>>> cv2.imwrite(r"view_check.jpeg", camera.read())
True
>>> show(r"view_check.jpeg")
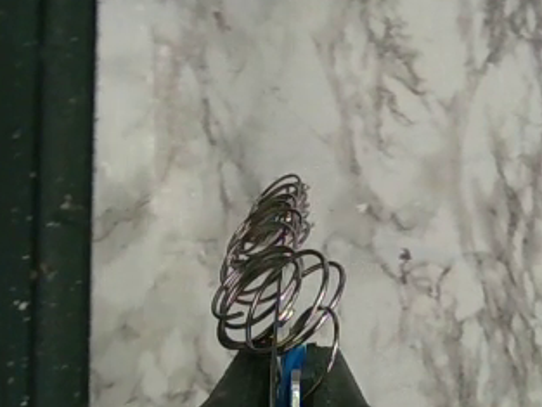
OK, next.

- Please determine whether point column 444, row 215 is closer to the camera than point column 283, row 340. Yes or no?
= no
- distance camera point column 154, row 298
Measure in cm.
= 40.6
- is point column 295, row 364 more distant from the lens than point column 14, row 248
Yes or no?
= no
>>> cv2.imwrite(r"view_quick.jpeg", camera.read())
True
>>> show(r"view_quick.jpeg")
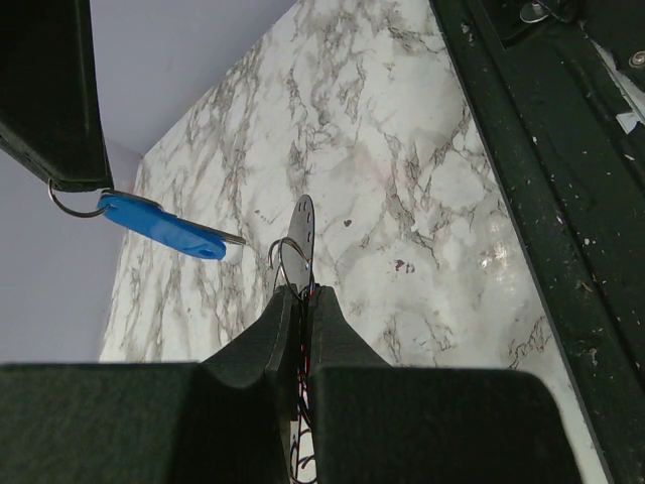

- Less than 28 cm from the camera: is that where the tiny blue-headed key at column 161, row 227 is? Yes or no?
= yes
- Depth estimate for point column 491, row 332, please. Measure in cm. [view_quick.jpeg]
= 26.2
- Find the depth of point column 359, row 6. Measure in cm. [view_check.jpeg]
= 49.7
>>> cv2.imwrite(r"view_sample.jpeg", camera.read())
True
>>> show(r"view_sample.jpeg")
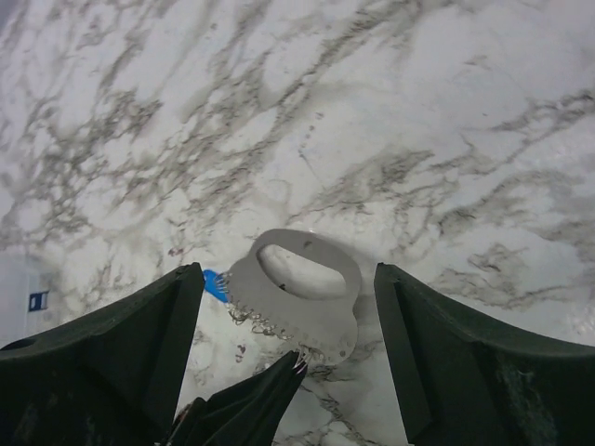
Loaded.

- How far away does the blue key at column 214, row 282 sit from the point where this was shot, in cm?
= 37.1
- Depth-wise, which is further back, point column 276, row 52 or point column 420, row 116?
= point column 276, row 52
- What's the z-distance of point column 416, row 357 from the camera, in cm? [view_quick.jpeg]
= 29.1
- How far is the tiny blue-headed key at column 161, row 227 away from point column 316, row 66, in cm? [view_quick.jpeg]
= 46.1
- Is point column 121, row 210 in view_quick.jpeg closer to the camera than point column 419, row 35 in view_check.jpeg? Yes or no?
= yes
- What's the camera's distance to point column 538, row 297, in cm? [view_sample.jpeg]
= 22.9
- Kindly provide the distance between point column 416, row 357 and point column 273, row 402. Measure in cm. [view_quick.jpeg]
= 24.4
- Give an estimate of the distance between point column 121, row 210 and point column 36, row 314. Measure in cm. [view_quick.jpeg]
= 69.0
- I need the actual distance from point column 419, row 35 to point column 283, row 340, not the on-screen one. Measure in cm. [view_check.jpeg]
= 41.8
